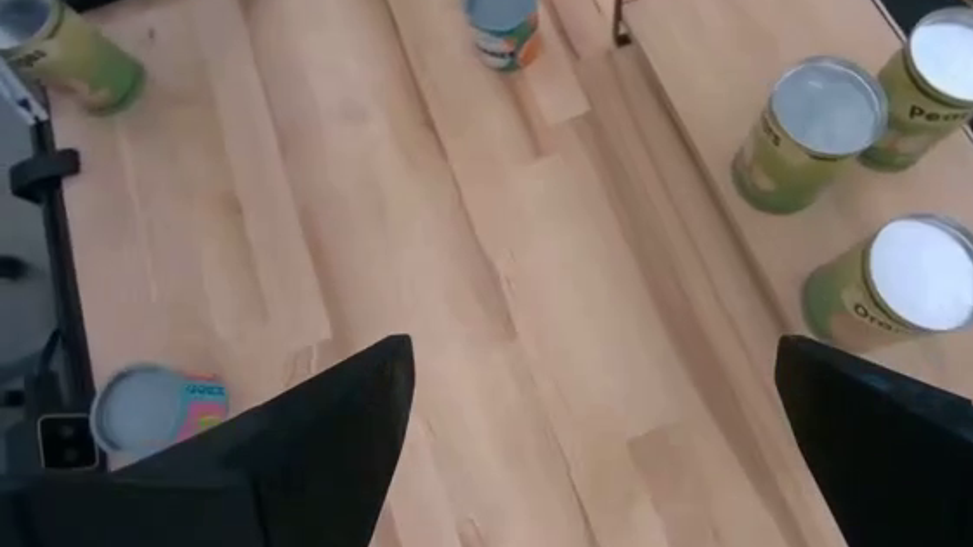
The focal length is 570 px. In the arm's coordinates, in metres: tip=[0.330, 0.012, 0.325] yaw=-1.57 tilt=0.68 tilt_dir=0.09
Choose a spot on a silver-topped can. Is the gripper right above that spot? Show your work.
Silver-topped can: pixel (904, 289)
Going straight down, the gripper lands at: (596, 426)
Error right in the image ≈ 0.168 m
Error up in the image ≈ 0.066 m
Image right, in the arm's axes = (cos(yaw), sin(yaw)) = (cos(-1.57), sin(-1.57)) = (0.001, -1.000)
Image up, in the arm's axes = (-sin(yaw), cos(yaw)) = (1.000, 0.001)
Move = error right × image right + error up × image up = 0.168 × (0.001, -1.000) + 0.066 × (1.000, 0.001) = (0.066, -0.168) m
New position = tip + move = (0.330, 0.012) + (0.066, -0.168) = (0.396, -0.156) m
Distance to move = √(0.066² + (-0.168)²) = 0.180 m
Lined up (within 0.02 m)? 0.180 ≥ 0.02, so no
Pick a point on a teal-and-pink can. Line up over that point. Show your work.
Teal-and-pink can: pixel (498, 0)
Going straight down, the gripper lands at: (596, 426)
Error right in the image ≈ -0.077 m
Error up in the image ≈ 0.344 m
Image right, in the arm's axes = (cos(yaw), sin(yaw)) = (cos(-1.57), sin(-1.57)) = (0.001, -1.000)
Image up, in the arm's axes = (-sin(yaw), cos(yaw)) = (1.000, 0.001)
Move = error right × image right + error up × image up = -0.077 × (0.001, -1.000) + 0.344 × (1.000, 0.001) = (0.344, 0.077) m
New position = tip + move = (0.330, 0.012) + (0.344, 0.077) = (0.674, 0.089) m
Distance to move = √(0.344² + 0.077²) = 0.353 m
Lined up before moving (within 0.02 m)? 0.353 ≥ 0.02, so no
